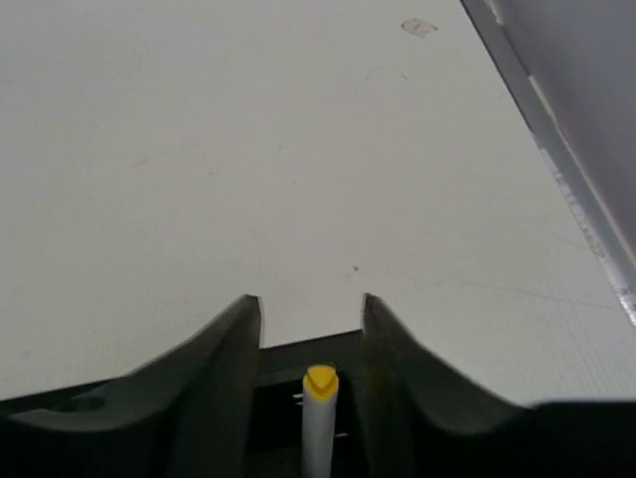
1. Estimate depth: the spot at x=49, y=314. In centimetres, please.
From the lens, the spot at x=49, y=314 is about 36.7 centimeters away.
2. In this picture, how far from the camera is the spot at x=251, y=172 in centimetres?
Relative to the camera, the spot at x=251, y=172 sits at a depth of 42.3 centimeters.
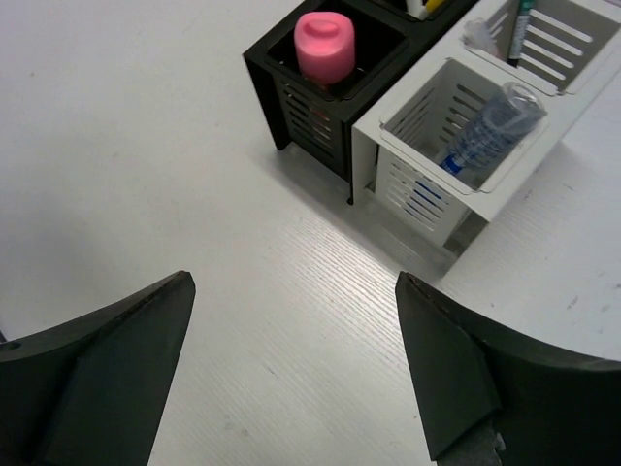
3. Estimate depth: the spot at x=548, y=143. In centimetres, please.
From the lens, the spot at x=548, y=143 is about 23.4 centimeters away.
4. In this picture, how far from the camera is the spot at x=447, y=404 in centimetres?
Relative to the camera, the spot at x=447, y=404 sits at a depth of 9.9 centimeters.
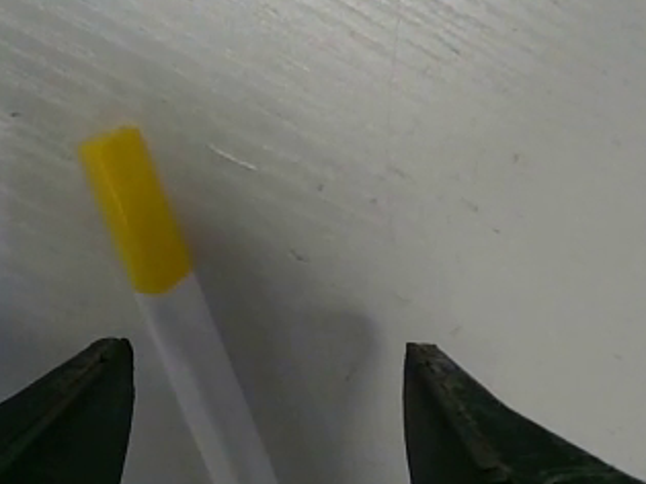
5. Estimate depth: the spot at x=460, y=394. In centimetres, please.
From the lens, the spot at x=460, y=394 is about 11.2 centimeters away.
6. In this picture, how far from the camera is the spot at x=443, y=202 in centimetres?
Relative to the camera, the spot at x=443, y=202 sits at a depth of 16.6 centimeters.
